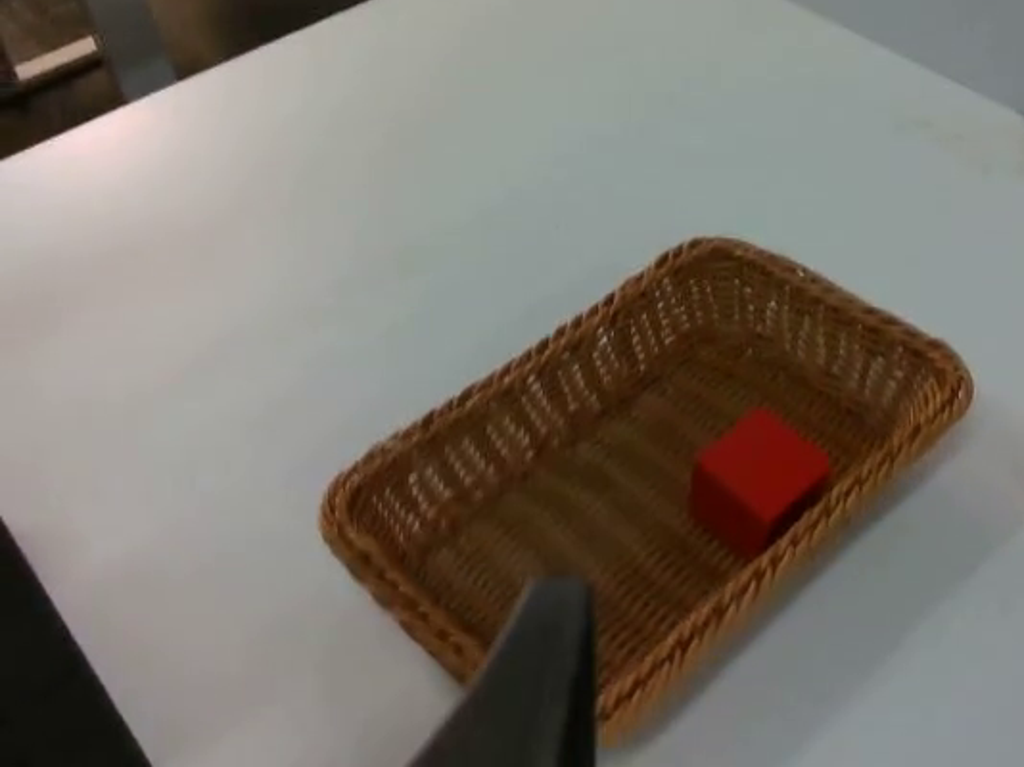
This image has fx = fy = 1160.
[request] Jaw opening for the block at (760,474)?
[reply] 6.6 cm
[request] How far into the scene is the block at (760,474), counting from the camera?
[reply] 54.3 cm
